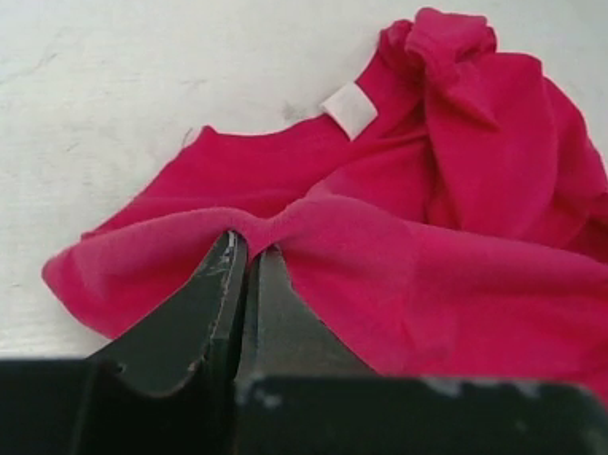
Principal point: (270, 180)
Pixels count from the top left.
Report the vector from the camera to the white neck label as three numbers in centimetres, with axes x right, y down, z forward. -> [4.8, -4.1, 37.9]
